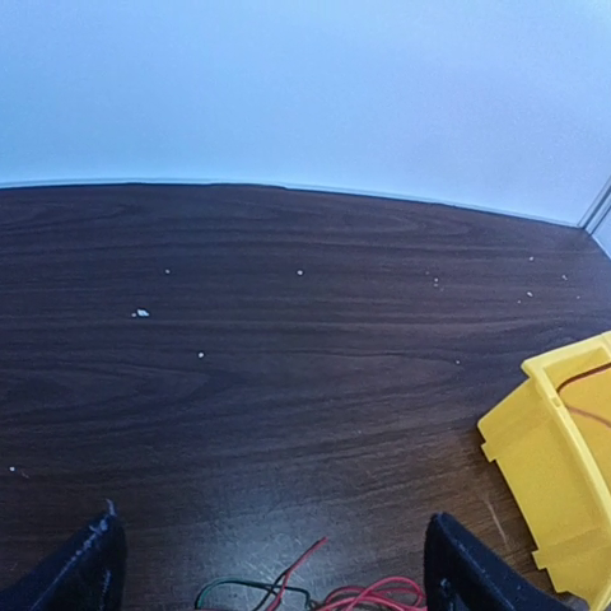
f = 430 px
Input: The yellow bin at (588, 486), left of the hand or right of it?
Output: It's right for the yellow bin.
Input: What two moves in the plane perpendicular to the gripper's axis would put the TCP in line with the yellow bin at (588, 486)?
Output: You'd move 185 mm to the right and 82 mm down.
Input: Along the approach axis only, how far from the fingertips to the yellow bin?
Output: 72 mm more.
